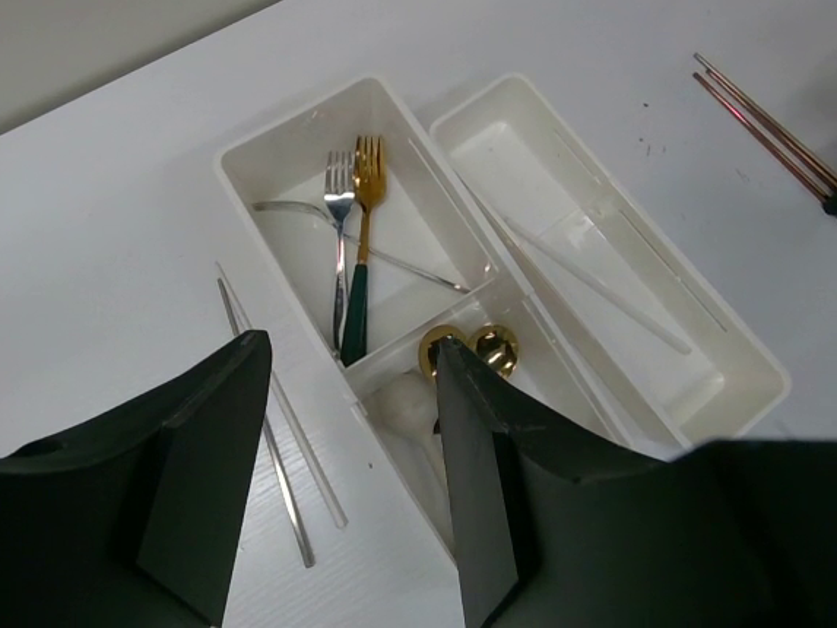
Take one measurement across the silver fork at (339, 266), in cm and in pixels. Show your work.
True size ≈ 16.3 cm
Edge pixels: (339, 152), (339, 351)
Size in the image = 351 - 152 = 199 px
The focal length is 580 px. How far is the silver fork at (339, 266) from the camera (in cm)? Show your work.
Distance = focal length * true size / size in the image = 580 * 16.3 / 199 = 47.5 cm
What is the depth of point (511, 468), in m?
0.070
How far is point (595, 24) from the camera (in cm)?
53.7
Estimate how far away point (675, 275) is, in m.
0.440
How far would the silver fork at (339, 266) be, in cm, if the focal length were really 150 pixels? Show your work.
Distance = focal length * true size / size in the image = 150 * 16.3 / 199 = 12.3 cm
